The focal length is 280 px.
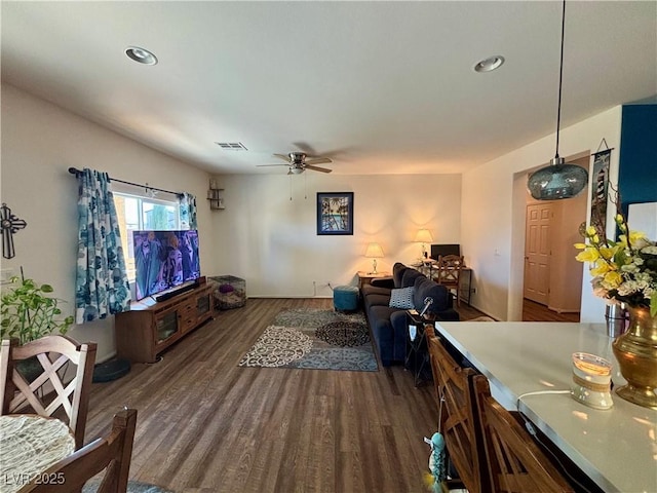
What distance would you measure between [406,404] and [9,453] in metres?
2.38

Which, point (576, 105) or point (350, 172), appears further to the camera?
point (350, 172)

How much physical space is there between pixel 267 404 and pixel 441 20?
2.96 metres

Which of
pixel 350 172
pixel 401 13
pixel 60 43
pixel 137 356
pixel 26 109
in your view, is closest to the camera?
pixel 401 13

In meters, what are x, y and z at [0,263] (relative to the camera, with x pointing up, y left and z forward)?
(-0.13, 2.56, 2.15)

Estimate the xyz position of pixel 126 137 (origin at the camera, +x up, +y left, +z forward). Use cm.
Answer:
(136, 251, 344)

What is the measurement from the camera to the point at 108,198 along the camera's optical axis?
298cm

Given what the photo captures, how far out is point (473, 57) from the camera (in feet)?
5.91

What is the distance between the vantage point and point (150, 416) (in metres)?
2.23

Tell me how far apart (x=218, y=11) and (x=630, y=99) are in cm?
329

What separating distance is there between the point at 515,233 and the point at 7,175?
5.62m

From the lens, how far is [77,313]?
2703 millimetres

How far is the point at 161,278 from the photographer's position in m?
3.62

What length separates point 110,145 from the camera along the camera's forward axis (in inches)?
127

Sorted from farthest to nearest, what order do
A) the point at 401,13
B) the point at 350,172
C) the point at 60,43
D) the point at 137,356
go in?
the point at 350,172 → the point at 137,356 → the point at 60,43 → the point at 401,13

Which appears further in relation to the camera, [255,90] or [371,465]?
[255,90]

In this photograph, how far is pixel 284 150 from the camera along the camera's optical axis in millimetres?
3988

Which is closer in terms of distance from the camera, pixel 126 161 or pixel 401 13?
pixel 401 13

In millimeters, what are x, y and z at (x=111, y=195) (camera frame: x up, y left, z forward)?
(557, 2379, 3025)

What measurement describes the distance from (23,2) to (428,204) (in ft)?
18.7

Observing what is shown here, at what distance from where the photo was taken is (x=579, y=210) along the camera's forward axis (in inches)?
183

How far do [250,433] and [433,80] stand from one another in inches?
117

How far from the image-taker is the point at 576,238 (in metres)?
4.63
